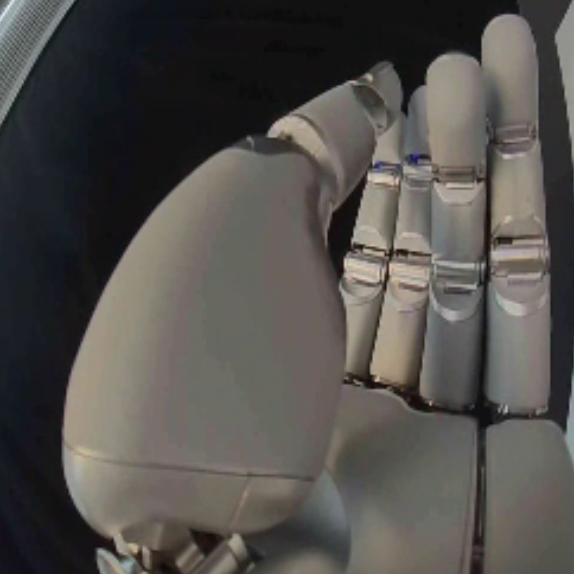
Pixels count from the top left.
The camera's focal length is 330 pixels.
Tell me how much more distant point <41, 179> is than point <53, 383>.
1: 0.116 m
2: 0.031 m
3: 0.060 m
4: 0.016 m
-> 1
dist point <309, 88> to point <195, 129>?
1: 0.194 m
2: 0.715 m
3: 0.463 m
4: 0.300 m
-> 4
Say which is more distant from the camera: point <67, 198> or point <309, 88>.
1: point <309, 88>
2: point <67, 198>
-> 2
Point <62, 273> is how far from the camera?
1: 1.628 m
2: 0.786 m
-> 2
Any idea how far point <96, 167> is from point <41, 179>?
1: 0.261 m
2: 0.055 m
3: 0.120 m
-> 1
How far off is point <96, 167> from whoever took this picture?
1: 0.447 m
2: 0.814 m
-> 2
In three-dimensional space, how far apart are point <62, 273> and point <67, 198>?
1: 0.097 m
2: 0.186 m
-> 2
